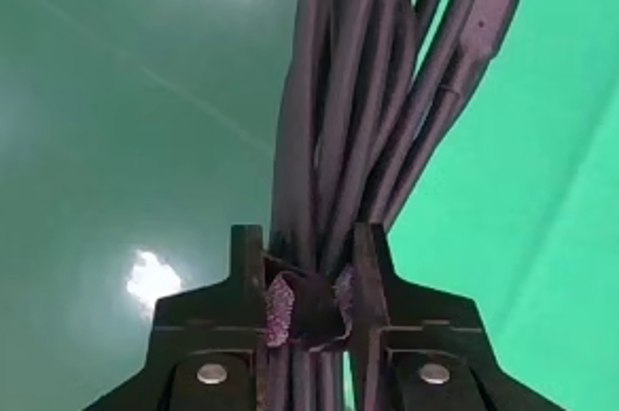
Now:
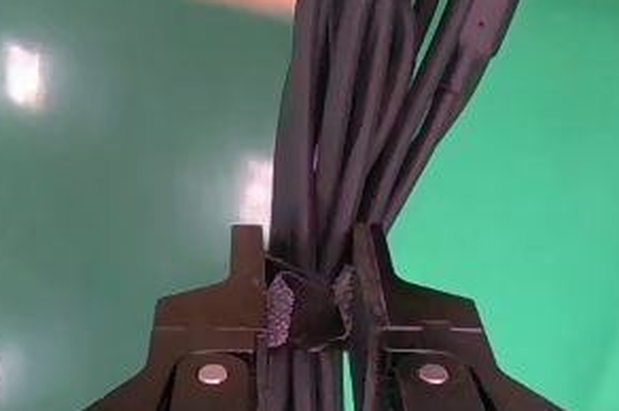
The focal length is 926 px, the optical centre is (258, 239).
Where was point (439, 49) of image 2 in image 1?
moved
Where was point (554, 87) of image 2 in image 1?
out of view
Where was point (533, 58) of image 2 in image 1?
out of view
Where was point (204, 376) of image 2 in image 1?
on the gripper
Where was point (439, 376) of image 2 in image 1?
on the gripper
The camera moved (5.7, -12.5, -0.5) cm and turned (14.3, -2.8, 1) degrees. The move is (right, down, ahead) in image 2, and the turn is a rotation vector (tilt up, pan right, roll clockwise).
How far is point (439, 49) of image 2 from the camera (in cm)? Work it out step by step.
In image 1: it moved, so can't triangulate
Estimated depth ≈ 15.5 cm
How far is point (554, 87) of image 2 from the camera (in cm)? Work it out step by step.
In image 1: out of view, so can't triangulate
Estimated depth ≈ 32.3 cm
